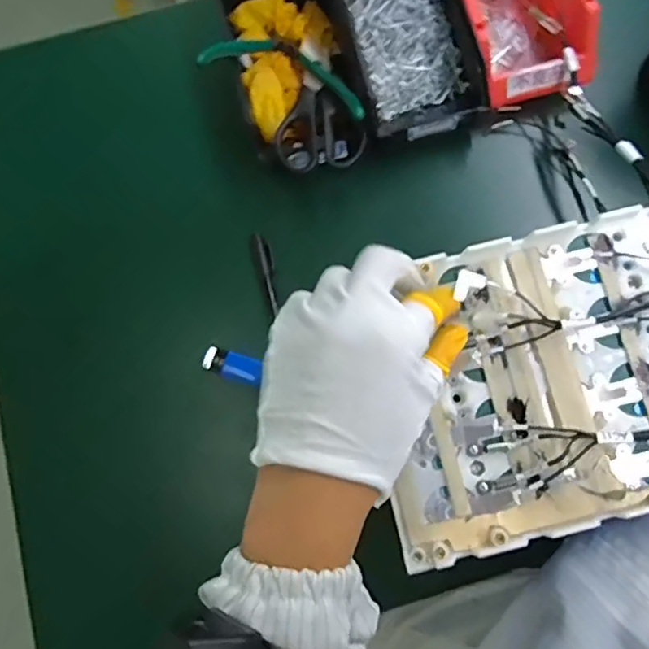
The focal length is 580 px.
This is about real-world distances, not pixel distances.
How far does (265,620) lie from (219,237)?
502 mm

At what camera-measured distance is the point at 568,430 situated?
0.324 m

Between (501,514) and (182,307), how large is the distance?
0.439 metres

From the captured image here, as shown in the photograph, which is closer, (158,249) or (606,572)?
(606,572)

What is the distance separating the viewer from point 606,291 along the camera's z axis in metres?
0.344

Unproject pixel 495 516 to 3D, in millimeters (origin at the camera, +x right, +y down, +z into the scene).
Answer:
(100, 111, 328)

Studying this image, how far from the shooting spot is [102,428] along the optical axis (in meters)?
0.575

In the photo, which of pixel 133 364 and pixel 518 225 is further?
pixel 133 364

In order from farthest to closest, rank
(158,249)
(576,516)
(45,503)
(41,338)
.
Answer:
(158,249)
(41,338)
(45,503)
(576,516)

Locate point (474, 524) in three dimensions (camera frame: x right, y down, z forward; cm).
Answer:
(8.8, 11.5, 33.0)

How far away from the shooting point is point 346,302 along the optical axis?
283mm

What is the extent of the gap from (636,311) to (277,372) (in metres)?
0.222

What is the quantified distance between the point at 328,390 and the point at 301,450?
30 mm

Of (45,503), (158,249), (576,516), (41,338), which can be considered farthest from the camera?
(158,249)

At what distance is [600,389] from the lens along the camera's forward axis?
0.334m

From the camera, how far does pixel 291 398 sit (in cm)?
28.0

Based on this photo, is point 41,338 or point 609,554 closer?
point 609,554

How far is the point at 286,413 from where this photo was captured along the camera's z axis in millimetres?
280

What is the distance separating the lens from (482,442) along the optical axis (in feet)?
1.109

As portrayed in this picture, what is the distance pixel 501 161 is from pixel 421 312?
31.4 cm

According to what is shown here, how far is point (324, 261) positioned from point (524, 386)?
0.782ft

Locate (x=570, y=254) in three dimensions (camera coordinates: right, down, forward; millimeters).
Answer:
(156, -44, 349)

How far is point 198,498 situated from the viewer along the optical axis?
59.2cm
